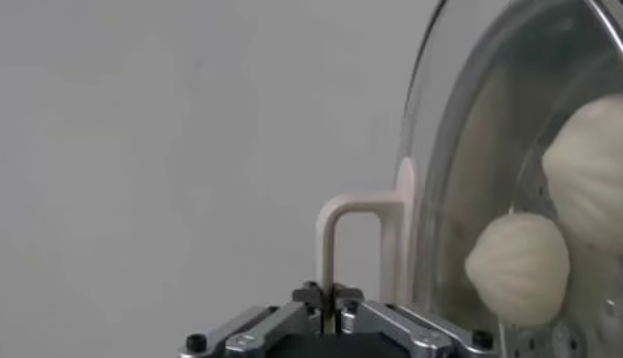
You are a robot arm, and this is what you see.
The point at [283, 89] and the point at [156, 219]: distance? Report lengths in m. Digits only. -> 0.226
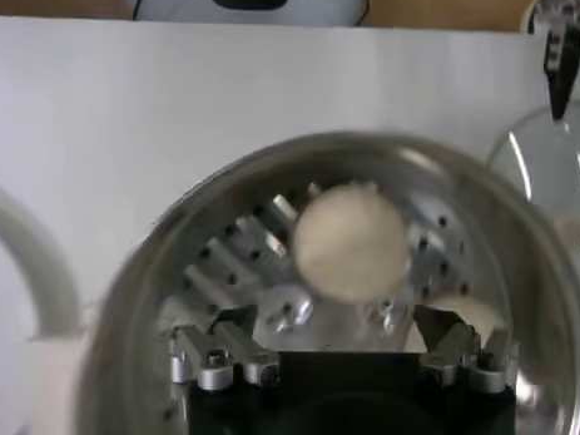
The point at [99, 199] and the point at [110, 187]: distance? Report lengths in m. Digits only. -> 0.016
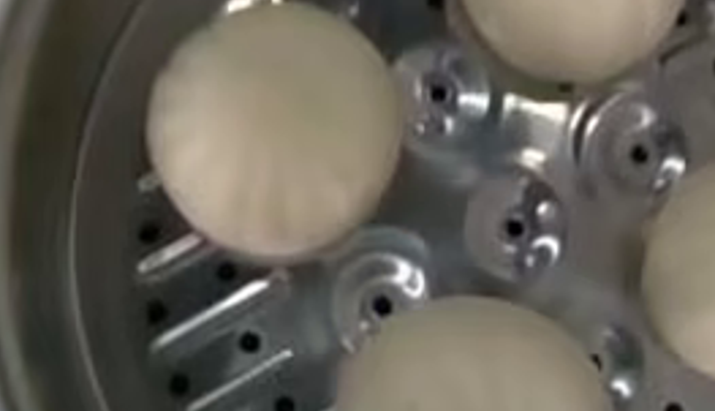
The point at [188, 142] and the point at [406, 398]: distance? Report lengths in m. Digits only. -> 0.093
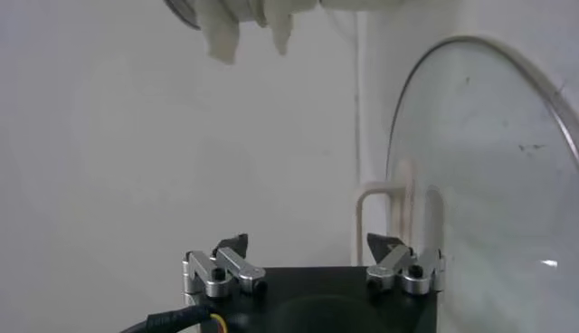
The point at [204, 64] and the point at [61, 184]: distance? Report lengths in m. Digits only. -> 0.422
